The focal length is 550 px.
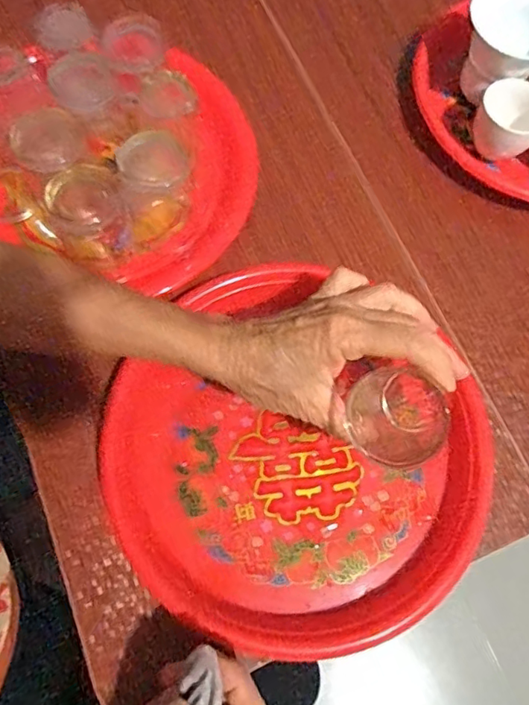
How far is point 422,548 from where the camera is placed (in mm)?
371

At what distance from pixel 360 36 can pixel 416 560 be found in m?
0.647

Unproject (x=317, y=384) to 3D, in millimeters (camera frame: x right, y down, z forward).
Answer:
(30, 18, 309)

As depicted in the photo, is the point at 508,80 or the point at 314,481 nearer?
the point at 314,481

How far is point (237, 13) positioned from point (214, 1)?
0.026 m

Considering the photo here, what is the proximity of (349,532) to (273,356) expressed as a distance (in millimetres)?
150

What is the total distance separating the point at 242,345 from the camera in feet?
1.001

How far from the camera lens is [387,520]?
0.378 m

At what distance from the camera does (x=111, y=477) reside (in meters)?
0.377

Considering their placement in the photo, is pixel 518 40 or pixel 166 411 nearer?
pixel 166 411

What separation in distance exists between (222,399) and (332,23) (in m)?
0.550

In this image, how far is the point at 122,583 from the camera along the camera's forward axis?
35.9cm

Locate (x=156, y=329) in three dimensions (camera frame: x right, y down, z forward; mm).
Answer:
(-62, -13, 310)

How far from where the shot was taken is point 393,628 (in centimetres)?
33.1

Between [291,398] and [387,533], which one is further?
[387,533]

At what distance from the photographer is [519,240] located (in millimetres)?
461

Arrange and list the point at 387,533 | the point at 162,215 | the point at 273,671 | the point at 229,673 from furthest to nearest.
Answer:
the point at 273,671, the point at 162,215, the point at 387,533, the point at 229,673

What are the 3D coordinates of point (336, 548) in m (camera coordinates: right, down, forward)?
(0.049, 0.132, 0.372)

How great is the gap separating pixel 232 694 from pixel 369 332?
20.3 centimetres

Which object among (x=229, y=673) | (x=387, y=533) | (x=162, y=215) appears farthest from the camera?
(x=162, y=215)

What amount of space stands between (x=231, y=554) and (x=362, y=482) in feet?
0.335

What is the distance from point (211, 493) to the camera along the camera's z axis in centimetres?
37.9

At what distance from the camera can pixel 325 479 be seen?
0.384 m
